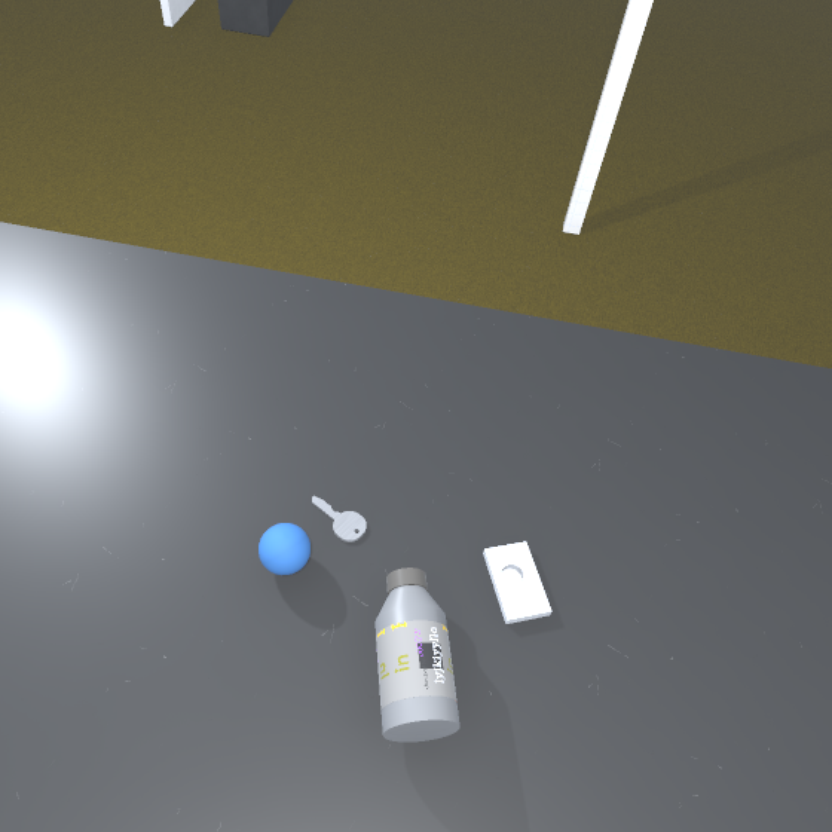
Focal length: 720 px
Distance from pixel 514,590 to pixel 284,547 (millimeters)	181mm
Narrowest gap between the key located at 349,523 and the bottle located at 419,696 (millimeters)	53mm
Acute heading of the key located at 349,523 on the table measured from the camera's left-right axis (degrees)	39 degrees
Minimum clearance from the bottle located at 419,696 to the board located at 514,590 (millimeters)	52mm
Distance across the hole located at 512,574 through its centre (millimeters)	18mm
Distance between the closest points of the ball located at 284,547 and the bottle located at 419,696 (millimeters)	62mm
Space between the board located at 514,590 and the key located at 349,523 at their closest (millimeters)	98mm
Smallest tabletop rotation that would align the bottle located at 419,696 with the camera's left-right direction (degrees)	84 degrees
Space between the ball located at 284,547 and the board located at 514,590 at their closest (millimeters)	139mm
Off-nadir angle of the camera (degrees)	38 degrees
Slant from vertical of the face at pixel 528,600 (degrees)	90 degrees
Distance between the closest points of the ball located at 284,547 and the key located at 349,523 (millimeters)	28mm
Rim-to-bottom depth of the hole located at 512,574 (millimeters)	7mm
